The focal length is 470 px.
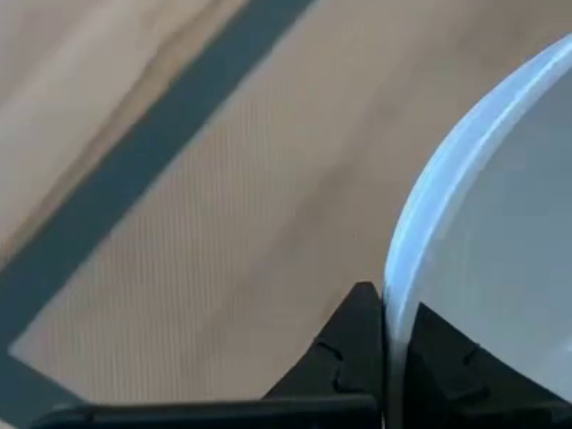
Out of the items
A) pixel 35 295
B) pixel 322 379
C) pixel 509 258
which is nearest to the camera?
pixel 322 379

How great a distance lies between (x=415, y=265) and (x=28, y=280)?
0.659 feet

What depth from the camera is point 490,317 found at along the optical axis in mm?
115

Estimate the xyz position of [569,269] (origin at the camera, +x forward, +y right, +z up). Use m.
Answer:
(0.119, 0.078, -0.015)

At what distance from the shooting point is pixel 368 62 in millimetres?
250

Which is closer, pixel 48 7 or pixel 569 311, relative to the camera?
pixel 569 311

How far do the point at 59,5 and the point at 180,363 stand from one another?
0.176 meters

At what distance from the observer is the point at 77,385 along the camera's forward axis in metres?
0.228

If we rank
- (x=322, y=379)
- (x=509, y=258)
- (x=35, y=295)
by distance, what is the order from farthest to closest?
(x=35, y=295) > (x=509, y=258) > (x=322, y=379)

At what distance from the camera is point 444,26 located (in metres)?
0.257

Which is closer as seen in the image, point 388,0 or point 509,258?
point 509,258

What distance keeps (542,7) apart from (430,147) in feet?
0.380

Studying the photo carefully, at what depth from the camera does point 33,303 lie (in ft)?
0.740

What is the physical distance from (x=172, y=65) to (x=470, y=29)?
0.166 meters

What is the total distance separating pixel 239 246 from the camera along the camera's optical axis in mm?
240

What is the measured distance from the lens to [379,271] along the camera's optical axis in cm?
25.2

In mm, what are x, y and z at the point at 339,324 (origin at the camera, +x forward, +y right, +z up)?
(82, 10, -20)

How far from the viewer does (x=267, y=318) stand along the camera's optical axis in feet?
0.795

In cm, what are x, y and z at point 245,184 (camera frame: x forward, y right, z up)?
(24.0, -1.9, 1.5)

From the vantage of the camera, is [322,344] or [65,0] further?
[65,0]

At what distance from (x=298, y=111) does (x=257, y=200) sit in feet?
0.168

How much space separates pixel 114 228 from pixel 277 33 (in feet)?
0.410

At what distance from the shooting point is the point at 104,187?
9.05 inches
